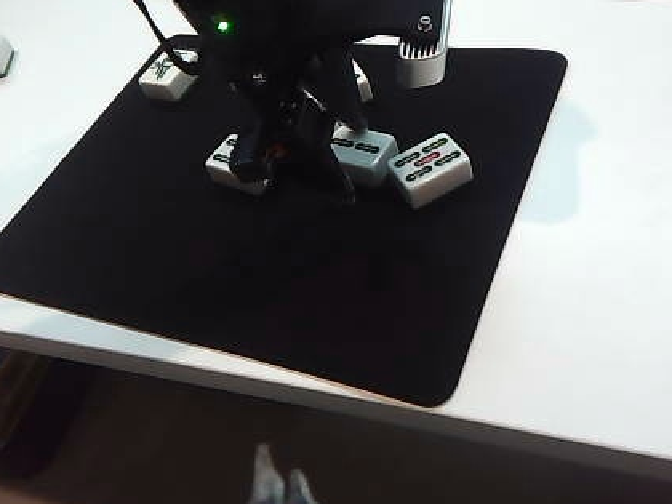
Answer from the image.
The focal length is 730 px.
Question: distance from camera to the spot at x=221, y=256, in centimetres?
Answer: 47.4

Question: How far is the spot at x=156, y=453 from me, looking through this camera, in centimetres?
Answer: 134.8

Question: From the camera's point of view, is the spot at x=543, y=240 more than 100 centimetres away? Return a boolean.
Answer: False

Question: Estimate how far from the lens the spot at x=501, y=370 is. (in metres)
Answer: 0.375

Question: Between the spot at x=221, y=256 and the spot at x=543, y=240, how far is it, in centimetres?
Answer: 20.2

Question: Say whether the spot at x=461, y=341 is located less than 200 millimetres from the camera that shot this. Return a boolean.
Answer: False

